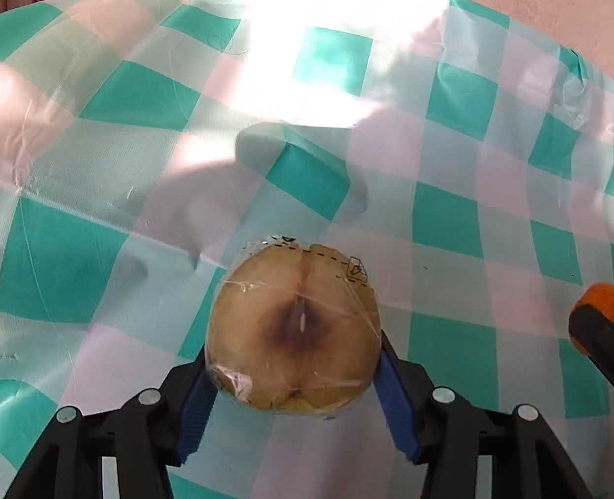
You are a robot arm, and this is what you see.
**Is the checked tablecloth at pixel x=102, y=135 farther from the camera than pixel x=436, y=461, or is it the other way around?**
the checked tablecloth at pixel x=102, y=135

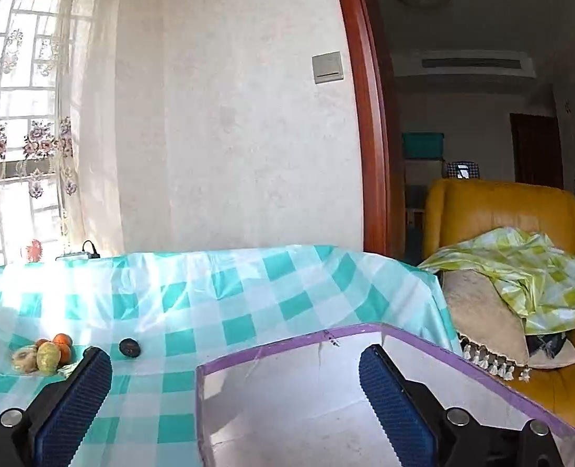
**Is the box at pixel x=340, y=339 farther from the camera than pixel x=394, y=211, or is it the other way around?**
pixel x=394, y=211

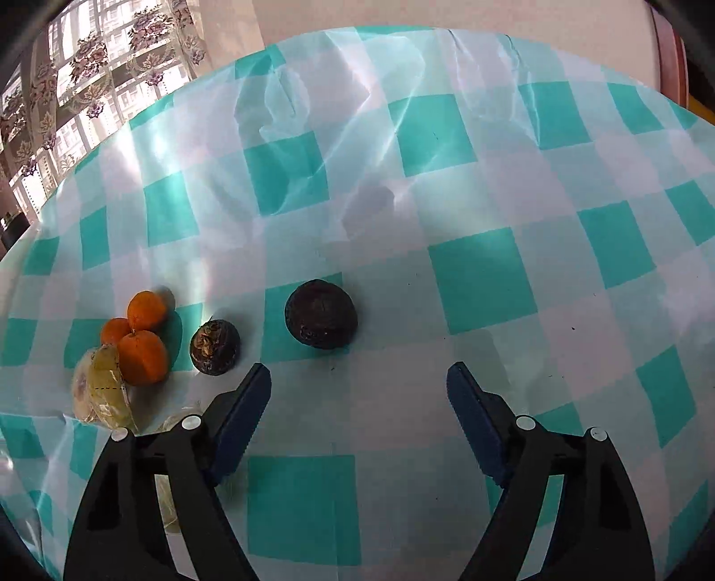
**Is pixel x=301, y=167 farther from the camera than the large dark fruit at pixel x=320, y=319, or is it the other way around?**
pixel x=301, y=167

